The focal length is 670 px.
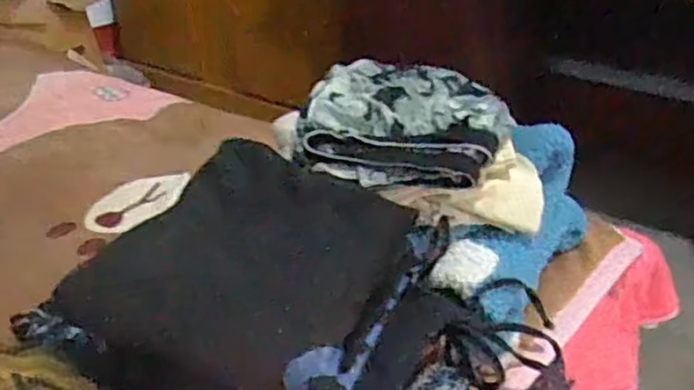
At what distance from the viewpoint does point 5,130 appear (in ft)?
3.238

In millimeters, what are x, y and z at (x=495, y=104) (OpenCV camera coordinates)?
(134, -82, 608)

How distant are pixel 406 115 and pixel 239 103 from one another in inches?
62.56

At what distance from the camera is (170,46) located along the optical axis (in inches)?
84.02

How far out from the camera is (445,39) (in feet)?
5.315

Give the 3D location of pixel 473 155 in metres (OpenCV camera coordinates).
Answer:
(0.100, -0.031, 0.530)

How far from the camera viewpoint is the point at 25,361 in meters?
0.491

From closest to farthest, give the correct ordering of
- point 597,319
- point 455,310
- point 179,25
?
1. point 455,310
2. point 597,319
3. point 179,25

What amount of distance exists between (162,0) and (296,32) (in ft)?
1.735

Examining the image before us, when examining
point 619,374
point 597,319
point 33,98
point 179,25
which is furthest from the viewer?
point 179,25

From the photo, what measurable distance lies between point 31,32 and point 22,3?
6.9cm

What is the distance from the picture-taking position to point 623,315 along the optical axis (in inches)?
28.88

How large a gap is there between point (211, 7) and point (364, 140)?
1.544 meters

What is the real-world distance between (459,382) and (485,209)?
0.511ft

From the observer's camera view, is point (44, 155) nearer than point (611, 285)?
No

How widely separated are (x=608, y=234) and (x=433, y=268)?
0.306 metres

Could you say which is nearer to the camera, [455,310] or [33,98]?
[455,310]

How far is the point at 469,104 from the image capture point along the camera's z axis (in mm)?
592

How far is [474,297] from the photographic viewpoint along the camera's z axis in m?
0.533

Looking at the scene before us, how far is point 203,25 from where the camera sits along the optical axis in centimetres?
204.9

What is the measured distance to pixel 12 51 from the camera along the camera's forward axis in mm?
1329

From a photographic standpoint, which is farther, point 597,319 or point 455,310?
point 597,319

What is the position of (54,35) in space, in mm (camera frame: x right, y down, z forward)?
(-729, -398, 1709)
